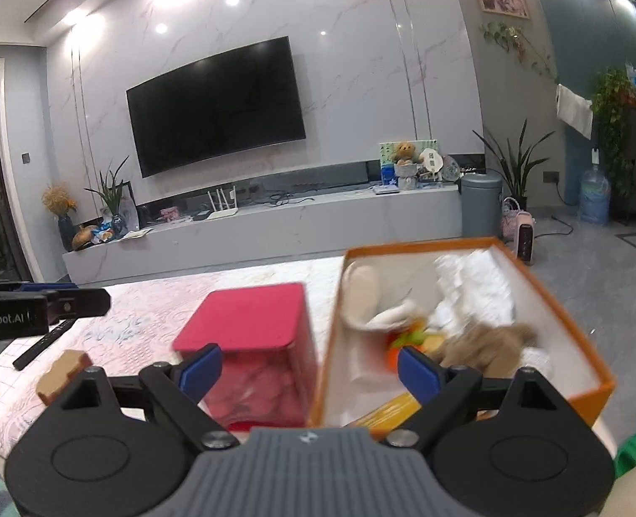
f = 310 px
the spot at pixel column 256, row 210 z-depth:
74 inches.
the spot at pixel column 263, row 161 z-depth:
77 inches.
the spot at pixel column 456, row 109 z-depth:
68 inches.
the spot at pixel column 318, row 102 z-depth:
70 inches.
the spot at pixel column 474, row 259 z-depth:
15 inches.
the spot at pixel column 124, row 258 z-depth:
80 inches.
